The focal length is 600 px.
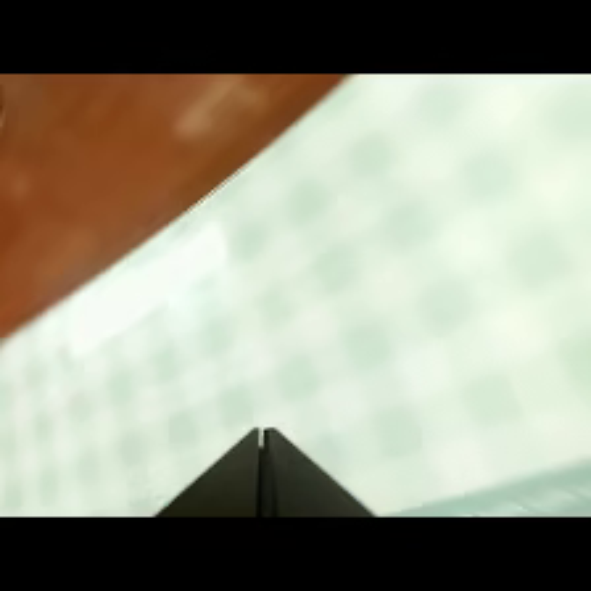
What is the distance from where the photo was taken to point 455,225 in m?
0.501

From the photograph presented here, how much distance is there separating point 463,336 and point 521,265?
70 mm

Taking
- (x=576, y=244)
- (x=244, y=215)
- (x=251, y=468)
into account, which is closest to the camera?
(x=251, y=468)

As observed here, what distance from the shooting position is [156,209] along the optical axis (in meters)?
0.693

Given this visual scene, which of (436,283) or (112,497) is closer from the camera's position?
(436,283)

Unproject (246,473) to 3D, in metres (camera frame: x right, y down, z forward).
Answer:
(-0.003, 0.038, 0.156)

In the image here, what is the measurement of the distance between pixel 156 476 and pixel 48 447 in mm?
203

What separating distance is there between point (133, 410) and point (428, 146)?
42.5cm

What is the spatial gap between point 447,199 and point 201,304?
0.280m

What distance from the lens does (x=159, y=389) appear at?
681 mm

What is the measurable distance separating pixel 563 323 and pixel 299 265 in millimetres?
241

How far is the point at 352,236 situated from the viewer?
55.8 cm

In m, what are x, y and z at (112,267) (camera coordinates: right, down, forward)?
(-0.180, -0.075, 0.752)

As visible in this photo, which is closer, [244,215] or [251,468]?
[251,468]

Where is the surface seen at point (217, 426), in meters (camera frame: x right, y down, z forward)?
(-0.040, 0.101, 0.624)

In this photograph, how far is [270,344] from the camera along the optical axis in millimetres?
600

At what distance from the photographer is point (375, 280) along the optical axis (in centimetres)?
53.9

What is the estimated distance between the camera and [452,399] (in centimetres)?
48.5

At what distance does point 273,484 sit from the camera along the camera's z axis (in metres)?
0.165

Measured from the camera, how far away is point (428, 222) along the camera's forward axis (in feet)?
1.689

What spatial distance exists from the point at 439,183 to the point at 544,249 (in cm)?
10.4

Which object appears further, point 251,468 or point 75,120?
point 75,120

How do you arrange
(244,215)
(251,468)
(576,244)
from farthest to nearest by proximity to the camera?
1. (244,215)
2. (576,244)
3. (251,468)
